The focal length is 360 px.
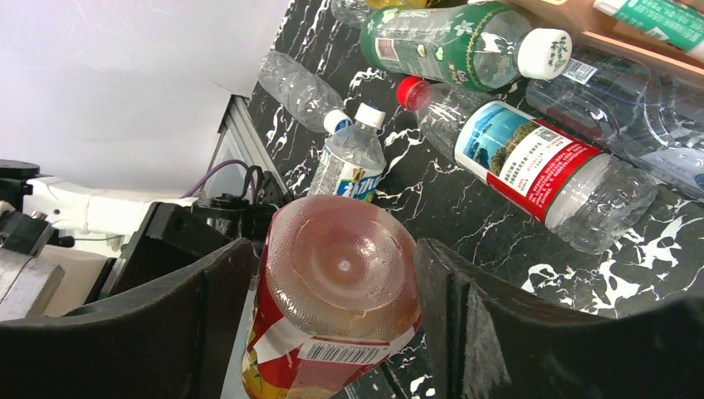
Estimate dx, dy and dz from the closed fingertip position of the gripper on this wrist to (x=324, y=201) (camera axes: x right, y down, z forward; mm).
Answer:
(-4, -18, 8)

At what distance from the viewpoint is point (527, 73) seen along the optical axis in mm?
236

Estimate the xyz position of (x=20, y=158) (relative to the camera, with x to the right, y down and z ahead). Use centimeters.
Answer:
(-59.0, -7.9, 63.2)

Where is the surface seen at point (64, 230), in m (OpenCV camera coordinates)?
(-0.359, 0.034, 0.444)

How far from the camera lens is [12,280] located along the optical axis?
13.2 cm

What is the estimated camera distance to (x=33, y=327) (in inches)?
1.78

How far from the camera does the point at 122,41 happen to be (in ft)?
1.91

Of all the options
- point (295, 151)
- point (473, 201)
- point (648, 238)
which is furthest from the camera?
point (295, 151)

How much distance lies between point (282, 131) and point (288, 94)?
5.12 inches

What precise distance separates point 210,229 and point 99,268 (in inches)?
2.33

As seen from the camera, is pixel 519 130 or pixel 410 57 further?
pixel 410 57

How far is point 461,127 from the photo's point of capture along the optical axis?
28.8 centimetres

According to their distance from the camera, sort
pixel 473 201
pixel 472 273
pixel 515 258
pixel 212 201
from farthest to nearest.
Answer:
pixel 212 201
pixel 473 201
pixel 515 258
pixel 472 273

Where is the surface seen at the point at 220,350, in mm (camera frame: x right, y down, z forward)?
(-40, 45, 110)

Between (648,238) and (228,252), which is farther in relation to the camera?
(648,238)

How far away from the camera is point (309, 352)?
0.13m

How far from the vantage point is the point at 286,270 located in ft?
0.44

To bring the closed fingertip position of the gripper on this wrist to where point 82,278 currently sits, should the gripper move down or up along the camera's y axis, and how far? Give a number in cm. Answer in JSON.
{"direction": "down", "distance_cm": 2.1}

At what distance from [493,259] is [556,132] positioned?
127 mm

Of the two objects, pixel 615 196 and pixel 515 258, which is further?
pixel 515 258

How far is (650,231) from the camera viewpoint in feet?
0.81

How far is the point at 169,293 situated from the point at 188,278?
0.01 m

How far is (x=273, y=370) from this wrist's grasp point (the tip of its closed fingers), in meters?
0.06

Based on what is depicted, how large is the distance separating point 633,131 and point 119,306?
0.888 ft

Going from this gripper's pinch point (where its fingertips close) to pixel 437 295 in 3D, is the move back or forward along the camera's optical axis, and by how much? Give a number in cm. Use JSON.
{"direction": "back", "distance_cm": 3.9}

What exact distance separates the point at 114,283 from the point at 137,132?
62.8cm

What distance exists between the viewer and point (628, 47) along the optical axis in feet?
0.73
